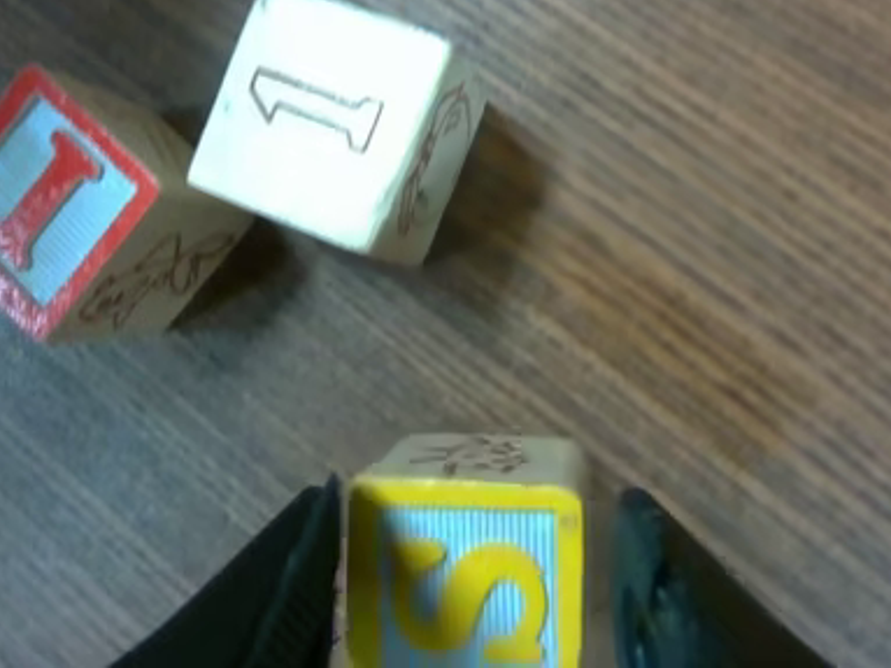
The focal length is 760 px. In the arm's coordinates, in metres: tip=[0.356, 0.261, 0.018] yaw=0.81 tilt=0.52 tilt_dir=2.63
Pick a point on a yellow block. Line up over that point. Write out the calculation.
Yellow block: at (466, 538)
Going straight down, the gripper lands at: (474, 524)
Offset right in the image: about 0.001 m
Offset up in the image: about 0.002 m
Image right, in the arm's axes = (cos(yaw), sin(yaw)) = (cos(0.81), sin(0.81)) = (0.689, 0.724)
Image up, in the arm's axes = (-sin(yaw), cos(yaw)) = (-0.724, 0.689)
Move = offset right * image right + offset up * image up = 0.001 * (0.689, 0.724) + 0.002 * (-0.724, 0.689) = (-0.001, 0.002) m
Target = tip + move = (0.356, 0.261) + (-0.001, 0.002) = (0.355, 0.263) m
Length of the move = sqrt((-0.001)^2 + 0.002^2) = 0.002 m
Lined up already (within 0.02 m)? 0.002 < 0.02, so yes
